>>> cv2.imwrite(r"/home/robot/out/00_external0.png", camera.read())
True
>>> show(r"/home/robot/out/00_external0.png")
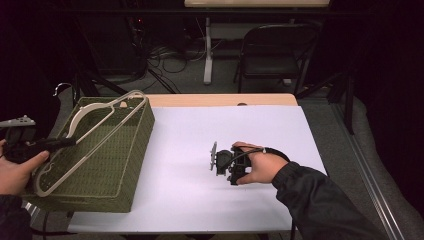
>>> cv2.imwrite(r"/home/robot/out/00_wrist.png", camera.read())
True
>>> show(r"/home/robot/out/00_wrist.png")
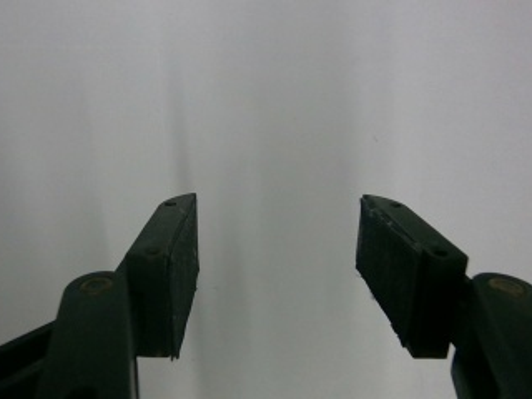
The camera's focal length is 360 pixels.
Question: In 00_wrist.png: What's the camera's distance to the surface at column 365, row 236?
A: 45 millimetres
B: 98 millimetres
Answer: B: 98 millimetres

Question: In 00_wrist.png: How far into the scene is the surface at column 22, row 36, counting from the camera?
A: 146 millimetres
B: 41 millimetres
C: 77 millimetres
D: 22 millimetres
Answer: A: 146 millimetres

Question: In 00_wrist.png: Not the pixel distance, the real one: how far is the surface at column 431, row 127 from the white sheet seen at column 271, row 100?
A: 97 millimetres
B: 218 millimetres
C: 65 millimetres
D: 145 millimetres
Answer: A: 97 millimetres

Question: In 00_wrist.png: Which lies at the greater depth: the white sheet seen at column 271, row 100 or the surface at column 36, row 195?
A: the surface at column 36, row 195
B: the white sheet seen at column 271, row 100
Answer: B: the white sheet seen at column 271, row 100

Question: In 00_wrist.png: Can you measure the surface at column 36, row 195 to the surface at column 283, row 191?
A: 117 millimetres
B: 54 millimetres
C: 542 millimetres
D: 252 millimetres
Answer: A: 117 millimetres

